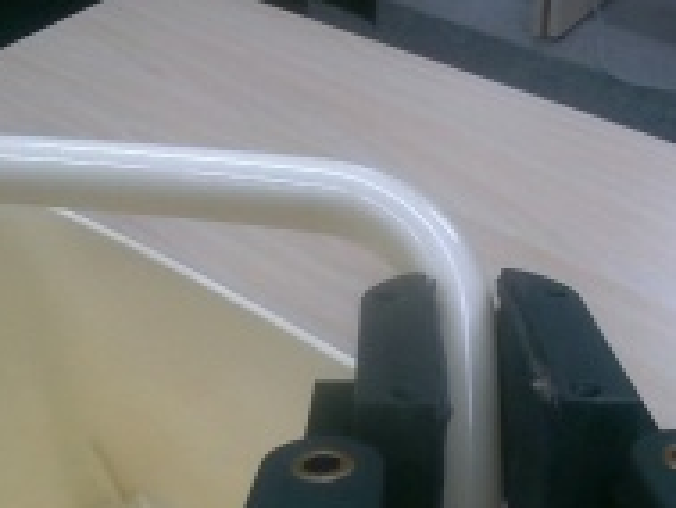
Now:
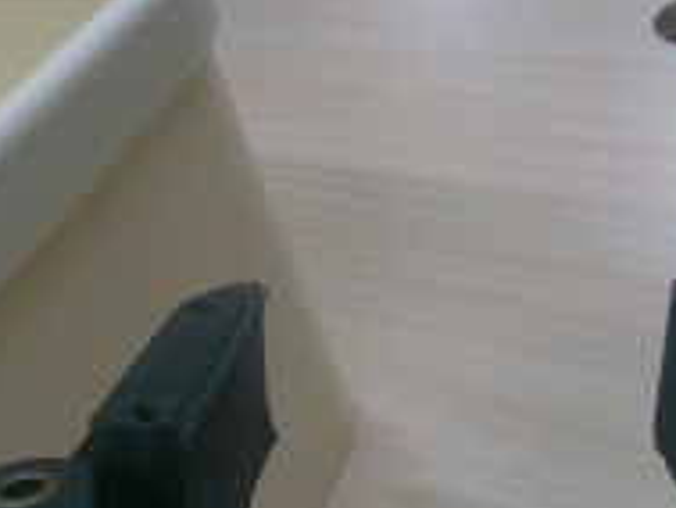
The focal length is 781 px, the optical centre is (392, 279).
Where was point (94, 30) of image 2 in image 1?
out of view
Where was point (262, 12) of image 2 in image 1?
[369, 128]
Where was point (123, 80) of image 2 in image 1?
out of view
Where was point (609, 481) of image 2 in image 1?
out of view
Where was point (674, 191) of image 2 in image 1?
out of view
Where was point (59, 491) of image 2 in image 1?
on the gripper
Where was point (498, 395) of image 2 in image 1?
out of view
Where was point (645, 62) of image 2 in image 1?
out of view
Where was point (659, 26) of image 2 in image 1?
out of view
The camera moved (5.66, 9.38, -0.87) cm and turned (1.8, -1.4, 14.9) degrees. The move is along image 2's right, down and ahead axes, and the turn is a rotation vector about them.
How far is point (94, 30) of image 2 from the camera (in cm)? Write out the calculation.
Same point in image 1: out of view, so can't triangulate
Depth by eye ~ 12.7 cm
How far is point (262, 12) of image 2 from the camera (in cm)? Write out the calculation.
Same point in image 1: (369, 128)
Lens distortion: small
Without the rotation = (369, 128) rotated by (-1.8, 1.4, -14.9) degrees = (353, 162)
Disparity in y = 162 - 12 = 150 px
Pixels from centre = 162 - 279 = -117 px
Depth = (focal length * move down - pixels from centre * move ahead) / disparity = (781 * 9.38 - (-117) * (-0.87)) / 150 = (7325.78 - 101.79) / 150 = 7223.99 / 150 = 48.2 cm
